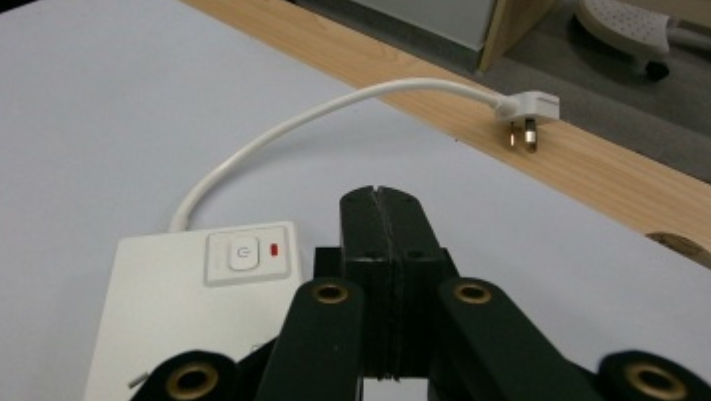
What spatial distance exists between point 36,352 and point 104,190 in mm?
97

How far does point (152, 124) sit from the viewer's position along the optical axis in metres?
0.290

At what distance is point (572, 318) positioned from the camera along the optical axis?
212 millimetres

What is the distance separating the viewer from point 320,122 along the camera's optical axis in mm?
297

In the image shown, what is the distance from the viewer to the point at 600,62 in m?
1.488

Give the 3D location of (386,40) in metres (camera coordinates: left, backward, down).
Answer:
(-0.105, -1.487, -0.548)

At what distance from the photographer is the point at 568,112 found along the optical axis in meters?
1.308

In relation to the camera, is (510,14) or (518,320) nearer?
(518,320)

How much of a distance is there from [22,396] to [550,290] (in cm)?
24.4

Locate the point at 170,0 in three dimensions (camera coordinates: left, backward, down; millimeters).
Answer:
(176, -403, -191)

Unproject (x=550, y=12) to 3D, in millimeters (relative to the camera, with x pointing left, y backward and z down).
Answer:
(-754, -1698, -730)

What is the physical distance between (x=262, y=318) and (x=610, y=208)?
0.234 metres

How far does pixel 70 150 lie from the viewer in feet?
0.891

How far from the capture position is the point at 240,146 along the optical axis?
279 mm

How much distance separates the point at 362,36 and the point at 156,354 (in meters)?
0.337

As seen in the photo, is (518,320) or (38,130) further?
(38,130)

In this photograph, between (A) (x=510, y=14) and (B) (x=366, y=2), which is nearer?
(A) (x=510, y=14)

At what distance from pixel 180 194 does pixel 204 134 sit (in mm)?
53

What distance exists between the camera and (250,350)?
170 mm

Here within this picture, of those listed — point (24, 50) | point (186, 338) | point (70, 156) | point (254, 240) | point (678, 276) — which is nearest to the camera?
point (186, 338)

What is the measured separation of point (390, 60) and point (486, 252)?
0.218 meters

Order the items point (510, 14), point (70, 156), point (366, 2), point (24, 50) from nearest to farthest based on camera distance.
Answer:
point (70, 156), point (24, 50), point (510, 14), point (366, 2)

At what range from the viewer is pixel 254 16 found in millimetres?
427
